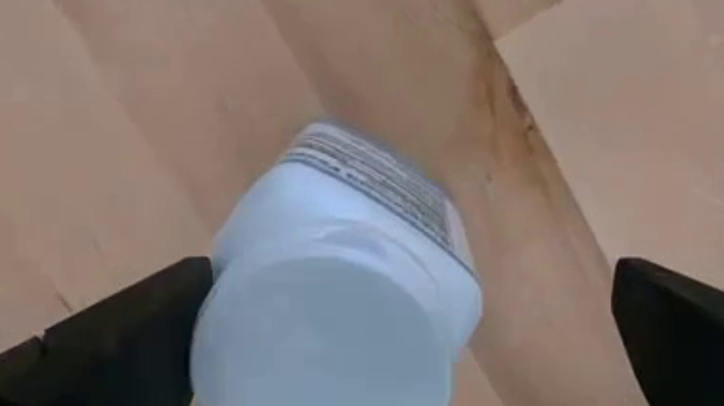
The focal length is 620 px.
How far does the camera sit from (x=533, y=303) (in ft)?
0.577

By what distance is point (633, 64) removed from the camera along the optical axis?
155mm

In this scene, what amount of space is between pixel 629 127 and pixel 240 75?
10.2cm

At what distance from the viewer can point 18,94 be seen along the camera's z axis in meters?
0.165

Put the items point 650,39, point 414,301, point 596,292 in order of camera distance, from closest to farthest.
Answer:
point 414,301 → point 650,39 → point 596,292

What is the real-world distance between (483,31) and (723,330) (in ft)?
0.316

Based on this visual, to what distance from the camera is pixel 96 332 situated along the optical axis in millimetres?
76

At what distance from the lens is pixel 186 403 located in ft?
0.315

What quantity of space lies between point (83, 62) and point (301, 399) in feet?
0.388

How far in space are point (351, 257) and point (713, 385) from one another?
51mm

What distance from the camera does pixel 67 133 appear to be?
6.60 inches

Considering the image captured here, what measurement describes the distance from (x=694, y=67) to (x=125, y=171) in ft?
0.497

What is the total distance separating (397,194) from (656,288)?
0.168 ft

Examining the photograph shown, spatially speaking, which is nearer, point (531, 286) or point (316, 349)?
point (316, 349)

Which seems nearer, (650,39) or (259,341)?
(259,341)

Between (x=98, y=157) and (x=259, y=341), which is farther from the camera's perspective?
(x=98, y=157)

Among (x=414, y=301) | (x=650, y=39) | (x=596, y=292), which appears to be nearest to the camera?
(x=414, y=301)

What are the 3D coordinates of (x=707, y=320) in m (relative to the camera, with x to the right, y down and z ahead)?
(0.046, 0.016, 0.083)

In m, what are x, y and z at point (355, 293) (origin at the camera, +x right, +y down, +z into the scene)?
(-0.001, 0.012, 0.084)

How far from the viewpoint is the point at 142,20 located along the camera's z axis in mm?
158

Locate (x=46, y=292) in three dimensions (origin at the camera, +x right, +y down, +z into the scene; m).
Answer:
(-0.092, 0.026, 0.182)

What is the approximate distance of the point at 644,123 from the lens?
16.0cm

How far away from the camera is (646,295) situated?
0.097m
